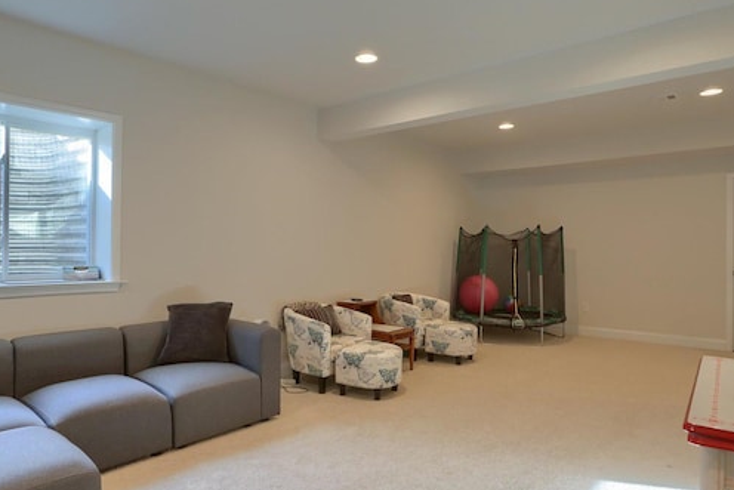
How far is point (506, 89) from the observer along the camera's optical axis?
143 inches

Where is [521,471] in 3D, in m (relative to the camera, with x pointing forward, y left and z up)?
(2.77, -0.86, -1.26)

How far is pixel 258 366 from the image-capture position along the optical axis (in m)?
3.38

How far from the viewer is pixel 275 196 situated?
4.52 m

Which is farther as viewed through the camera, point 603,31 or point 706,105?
point 706,105

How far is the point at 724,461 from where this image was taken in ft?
4.64

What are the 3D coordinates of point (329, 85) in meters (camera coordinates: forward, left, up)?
(4.16, 0.34, 1.43)

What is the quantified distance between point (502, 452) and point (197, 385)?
6.35 feet

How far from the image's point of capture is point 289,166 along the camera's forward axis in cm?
464

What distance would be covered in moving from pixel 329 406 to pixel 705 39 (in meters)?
3.51

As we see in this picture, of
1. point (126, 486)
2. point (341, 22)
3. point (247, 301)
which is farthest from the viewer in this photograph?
point (247, 301)

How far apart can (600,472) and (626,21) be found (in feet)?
8.78

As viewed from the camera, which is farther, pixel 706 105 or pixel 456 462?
pixel 706 105

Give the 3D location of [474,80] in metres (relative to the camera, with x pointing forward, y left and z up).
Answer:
(3.81, -0.86, 1.32)

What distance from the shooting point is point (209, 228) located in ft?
13.0

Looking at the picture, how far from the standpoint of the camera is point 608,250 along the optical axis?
22.5 ft

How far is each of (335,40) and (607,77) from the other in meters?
1.83

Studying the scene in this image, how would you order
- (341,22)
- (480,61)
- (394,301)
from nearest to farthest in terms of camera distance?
1. (341,22)
2. (480,61)
3. (394,301)

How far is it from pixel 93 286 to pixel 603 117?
17.1 ft

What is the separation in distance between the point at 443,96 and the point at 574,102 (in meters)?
1.56

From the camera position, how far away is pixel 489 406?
385 cm

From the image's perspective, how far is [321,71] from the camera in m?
3.83

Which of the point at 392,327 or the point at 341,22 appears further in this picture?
the point at 392,327
